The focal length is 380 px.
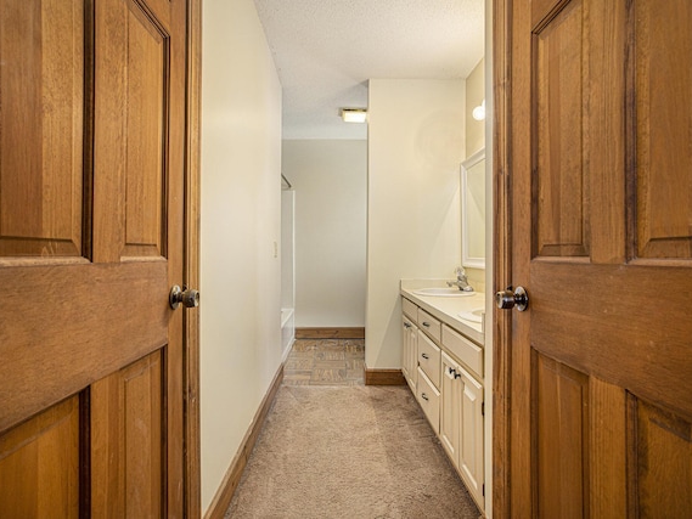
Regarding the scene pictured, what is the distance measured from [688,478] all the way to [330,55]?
2.84 meters

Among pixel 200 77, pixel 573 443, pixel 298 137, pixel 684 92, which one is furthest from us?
pixel 298 137

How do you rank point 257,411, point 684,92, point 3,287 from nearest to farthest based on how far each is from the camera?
point 3,287 < point 684,92 < point 257,411

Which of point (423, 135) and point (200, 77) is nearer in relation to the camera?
point (200, 77)

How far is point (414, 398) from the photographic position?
9.09 feet

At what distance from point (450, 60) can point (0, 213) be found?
2.97 meters

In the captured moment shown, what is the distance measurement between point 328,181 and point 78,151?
4.23 meters

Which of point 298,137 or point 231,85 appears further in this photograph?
point 298,137

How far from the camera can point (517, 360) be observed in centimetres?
101

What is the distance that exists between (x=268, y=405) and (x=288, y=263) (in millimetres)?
2368

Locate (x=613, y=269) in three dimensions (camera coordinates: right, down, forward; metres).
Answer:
(0.46, 0.02, 0.66)

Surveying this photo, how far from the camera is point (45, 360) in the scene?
514 millimetres

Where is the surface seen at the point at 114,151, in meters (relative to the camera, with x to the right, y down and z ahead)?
(-0.43, -0.20, 0.69)

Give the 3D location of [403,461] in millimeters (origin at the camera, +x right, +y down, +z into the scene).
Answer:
(291, 1036, 1962)

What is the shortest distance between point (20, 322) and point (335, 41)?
101 inches

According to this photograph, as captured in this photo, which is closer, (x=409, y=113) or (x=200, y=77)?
(x=200, y=77)

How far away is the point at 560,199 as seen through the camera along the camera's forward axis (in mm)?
831

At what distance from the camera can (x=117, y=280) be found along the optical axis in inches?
27.2

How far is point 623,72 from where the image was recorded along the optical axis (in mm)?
649

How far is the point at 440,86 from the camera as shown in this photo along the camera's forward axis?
123 inches

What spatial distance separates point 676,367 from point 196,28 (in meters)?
1.33

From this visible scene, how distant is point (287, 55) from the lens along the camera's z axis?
269 cm

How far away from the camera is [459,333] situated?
1.69 m
